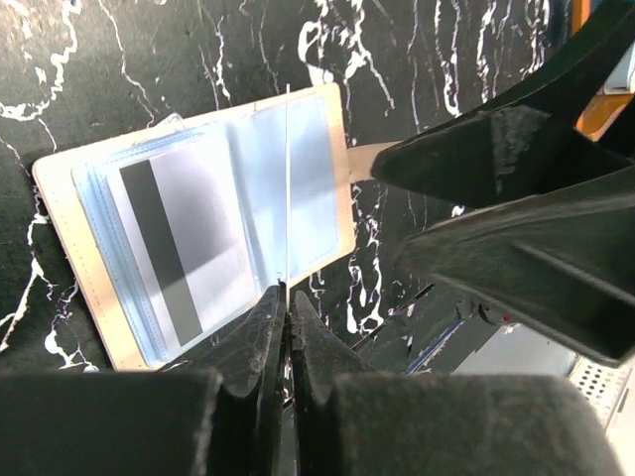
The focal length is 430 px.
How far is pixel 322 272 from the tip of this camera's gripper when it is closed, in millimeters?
126

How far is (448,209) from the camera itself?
370 millimetres

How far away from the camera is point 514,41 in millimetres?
388

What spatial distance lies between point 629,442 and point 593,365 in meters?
2.011

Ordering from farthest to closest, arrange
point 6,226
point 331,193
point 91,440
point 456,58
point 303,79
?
point 456,58 > point 331,193 > point 303,79 > point 6,226 > point 91,440

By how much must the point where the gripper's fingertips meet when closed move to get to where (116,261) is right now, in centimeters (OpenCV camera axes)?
(-6.9, -1.0, 1.7)

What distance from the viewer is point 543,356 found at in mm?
689

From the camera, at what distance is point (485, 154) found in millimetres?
200

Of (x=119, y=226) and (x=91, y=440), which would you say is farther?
(x=119, y=226)

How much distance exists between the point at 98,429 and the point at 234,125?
7.19 inches

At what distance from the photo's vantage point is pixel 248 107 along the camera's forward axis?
205 mm

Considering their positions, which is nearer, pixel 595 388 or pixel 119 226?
pixel 119 226

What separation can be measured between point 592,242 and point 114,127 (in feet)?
0.570

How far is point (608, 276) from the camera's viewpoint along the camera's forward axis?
0.460 feet

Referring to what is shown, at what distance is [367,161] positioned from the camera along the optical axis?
0.873 feet

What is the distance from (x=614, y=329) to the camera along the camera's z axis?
14.5cm

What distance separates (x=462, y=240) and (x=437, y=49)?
0.222 meters

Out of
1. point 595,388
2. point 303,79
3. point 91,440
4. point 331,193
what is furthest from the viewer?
point 595,388

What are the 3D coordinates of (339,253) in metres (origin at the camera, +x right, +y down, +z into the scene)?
(0.014, 0.010, 0.274)

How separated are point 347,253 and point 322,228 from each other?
0.128 feet

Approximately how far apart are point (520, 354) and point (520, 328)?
50 mm

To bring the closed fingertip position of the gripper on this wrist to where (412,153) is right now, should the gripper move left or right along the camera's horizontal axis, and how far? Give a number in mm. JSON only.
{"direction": "right", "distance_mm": 54}

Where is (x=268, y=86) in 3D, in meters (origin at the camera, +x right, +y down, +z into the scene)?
(-0.025, -0.075, 0.213)

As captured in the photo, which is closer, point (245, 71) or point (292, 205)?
point (245, 71)

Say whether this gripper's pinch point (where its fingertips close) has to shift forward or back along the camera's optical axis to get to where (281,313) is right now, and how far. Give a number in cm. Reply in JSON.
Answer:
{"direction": "back", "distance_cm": 3.5}

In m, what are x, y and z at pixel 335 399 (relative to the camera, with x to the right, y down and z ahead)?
(0.001, 0.013, 0.035)

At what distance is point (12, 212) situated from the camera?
0.481 ft
